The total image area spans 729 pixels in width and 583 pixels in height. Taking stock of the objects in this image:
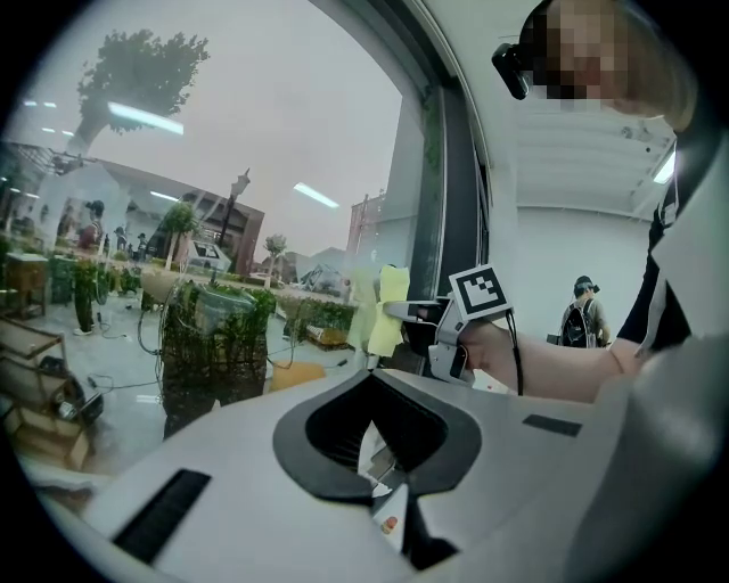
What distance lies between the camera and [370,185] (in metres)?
0.545

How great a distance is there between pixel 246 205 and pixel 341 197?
0.871ft

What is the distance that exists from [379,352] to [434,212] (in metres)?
0.565

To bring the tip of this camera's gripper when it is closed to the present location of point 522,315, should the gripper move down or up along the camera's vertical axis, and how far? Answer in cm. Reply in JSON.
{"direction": "down", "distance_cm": 21.0}

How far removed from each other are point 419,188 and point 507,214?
3.702 feet

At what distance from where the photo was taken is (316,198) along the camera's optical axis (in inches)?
16.74

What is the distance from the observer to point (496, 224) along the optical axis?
47.85 inches

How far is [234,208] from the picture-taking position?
0.294m

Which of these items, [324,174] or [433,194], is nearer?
[324,174]

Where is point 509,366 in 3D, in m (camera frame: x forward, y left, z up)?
(0.175, -0.188, -0.102)

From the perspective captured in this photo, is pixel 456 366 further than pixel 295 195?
No

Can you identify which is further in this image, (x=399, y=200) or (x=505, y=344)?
(x=399, y=200)

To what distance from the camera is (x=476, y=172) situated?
532 millimetres

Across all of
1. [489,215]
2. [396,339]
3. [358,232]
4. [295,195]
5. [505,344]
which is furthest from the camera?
[489,215]

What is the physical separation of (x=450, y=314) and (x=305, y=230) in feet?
1.258

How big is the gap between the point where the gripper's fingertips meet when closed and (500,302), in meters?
0.169

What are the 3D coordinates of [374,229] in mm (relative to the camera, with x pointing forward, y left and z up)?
(566, -29, 200)

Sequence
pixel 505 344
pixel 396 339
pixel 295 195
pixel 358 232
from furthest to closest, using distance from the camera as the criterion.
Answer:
pixel 358 232
pixel 295 195
pixel 396 339
pixel 505 344

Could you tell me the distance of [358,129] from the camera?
1.548 feet

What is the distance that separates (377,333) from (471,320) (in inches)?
5.75

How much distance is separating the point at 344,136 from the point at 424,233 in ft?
1.448

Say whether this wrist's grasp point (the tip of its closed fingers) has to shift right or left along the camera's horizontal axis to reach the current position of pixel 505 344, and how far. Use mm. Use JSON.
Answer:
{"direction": "right", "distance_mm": 171}

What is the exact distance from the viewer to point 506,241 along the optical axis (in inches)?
45.89

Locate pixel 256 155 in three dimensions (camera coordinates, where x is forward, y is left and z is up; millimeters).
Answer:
(300, 253, 309)

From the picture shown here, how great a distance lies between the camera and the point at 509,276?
1.138 meters

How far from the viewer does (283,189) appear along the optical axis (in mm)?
361

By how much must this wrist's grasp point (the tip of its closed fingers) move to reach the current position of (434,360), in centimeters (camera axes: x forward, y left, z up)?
(9.8, -8.3, -4.2)
